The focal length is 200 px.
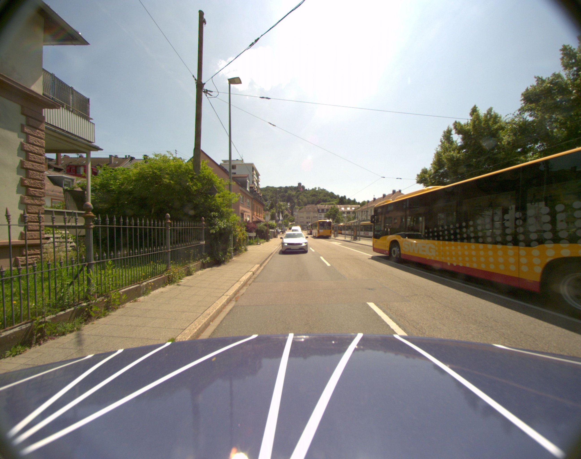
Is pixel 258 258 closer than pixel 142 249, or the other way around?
pixel 142 249

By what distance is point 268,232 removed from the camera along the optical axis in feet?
82.8

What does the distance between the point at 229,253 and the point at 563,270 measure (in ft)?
31.6

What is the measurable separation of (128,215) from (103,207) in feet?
7.74

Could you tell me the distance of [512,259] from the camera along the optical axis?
422 centimetres

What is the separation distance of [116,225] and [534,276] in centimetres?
1310

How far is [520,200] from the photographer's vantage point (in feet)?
19.0

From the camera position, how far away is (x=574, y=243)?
11.1 feet

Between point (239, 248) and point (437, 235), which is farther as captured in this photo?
point (239, 248)

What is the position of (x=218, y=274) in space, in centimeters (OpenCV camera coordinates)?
(-256, 150, 715)

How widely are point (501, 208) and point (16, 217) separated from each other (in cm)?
1329

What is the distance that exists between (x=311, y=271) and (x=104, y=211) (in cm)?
936

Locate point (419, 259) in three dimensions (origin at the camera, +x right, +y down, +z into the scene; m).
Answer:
(4.57, 1.01, 7.33)

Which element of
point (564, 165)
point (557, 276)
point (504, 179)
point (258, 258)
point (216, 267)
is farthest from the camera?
point (258, 258)

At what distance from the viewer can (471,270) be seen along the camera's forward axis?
5.18m

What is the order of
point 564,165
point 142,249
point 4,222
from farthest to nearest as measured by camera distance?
point 142,249 → point 4,222 → point 564,165

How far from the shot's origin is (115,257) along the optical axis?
8.53m

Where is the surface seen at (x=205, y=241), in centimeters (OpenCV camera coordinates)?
(-330, 39, 782)

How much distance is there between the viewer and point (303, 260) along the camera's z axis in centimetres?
1104

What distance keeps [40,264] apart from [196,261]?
394 centimetres

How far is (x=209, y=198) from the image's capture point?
26.4 feet

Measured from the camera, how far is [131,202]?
8.27m

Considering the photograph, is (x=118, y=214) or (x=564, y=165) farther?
(x=118, y=214)
